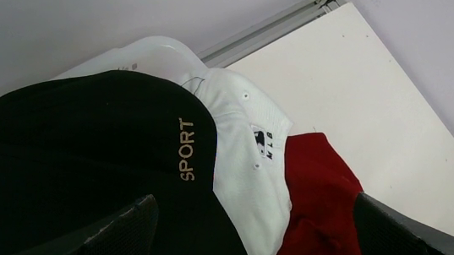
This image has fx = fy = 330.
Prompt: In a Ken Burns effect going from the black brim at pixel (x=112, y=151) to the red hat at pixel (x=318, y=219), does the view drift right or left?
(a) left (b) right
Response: (b) right

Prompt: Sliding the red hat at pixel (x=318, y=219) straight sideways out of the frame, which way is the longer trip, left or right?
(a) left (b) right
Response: (a) left

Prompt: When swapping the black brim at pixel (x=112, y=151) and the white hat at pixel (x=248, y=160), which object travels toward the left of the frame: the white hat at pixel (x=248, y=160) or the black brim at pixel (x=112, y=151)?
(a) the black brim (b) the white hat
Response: (b) the white hat

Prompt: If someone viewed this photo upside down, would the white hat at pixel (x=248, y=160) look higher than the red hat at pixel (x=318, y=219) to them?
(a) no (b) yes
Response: (a) no

